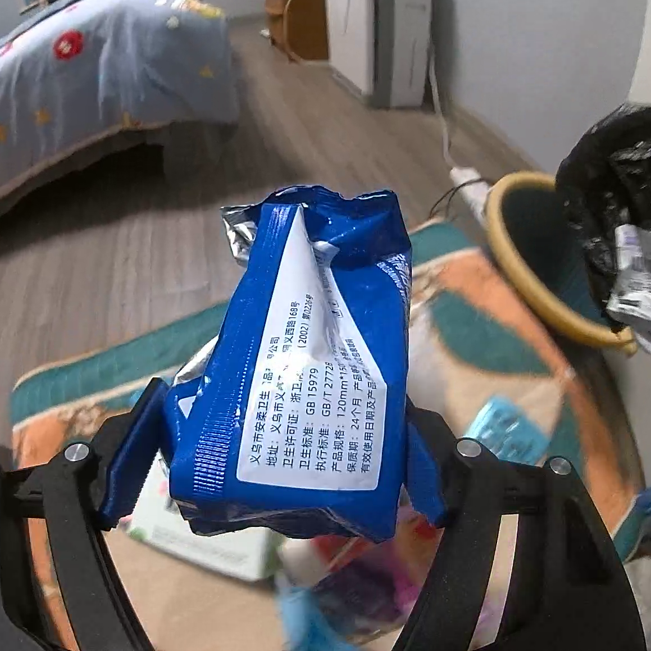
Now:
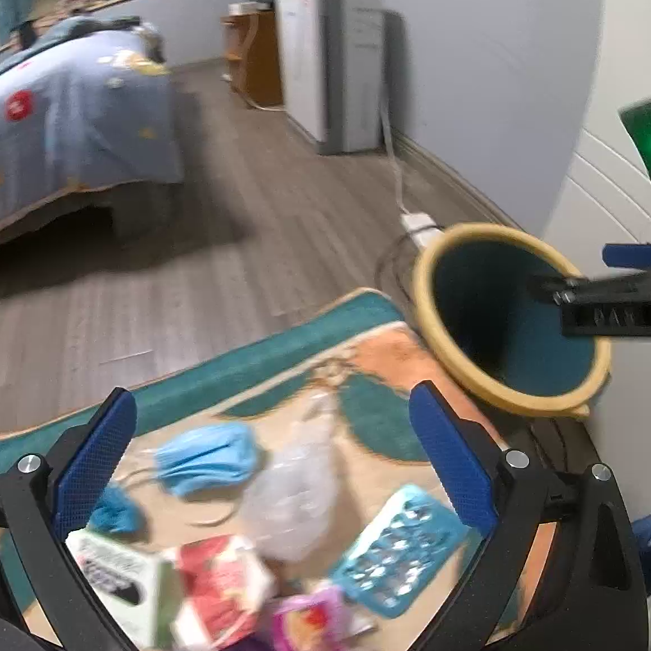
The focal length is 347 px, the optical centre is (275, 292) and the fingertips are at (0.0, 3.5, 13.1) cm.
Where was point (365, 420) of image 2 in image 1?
[455, 332]
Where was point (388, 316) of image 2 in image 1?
[466, 243]
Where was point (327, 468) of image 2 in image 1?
[424, 375]
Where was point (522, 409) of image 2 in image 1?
[585, 337]
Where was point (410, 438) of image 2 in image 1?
[495, 352]
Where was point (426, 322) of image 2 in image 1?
[501, 250]
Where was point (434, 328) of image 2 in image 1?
[511, 252]
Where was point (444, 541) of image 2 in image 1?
[531, 450]
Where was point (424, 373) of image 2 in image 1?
[501, 296]
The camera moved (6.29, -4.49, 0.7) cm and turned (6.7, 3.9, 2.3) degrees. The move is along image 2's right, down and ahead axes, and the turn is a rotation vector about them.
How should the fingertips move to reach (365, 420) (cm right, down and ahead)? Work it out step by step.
In image 1: (455, 332)
Lens distortion: too large to triangulate
Estimated depth ≈ 26.0 cm
Right of the camera ≈ 7.3 cm
Down from the camera ≈ 10.4 cm
Offset = (right, down, depth) - fingertips = (7.3, 10.4, 26.0) - (0.0, 3.5, 13.1) = (7.3, 6.9, 12.9) cm
Between the fingers? no
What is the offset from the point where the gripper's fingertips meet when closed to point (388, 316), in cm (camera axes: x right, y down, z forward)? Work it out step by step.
In image 1: (466, 243)
Lens distortion: too large to triangulate
Estimated depth ≈ 32.7 cm
Right of the camera ≈ 11.1 cm
Down from the camera ≈ 2.3 cm
Offset = (right, down, depth) - fingertips = (11.1, 2.3, 32.7) - (0.0, 3.5, 13.1) = (11.1, -1.2, 19.6) cm
Between the fingers? no
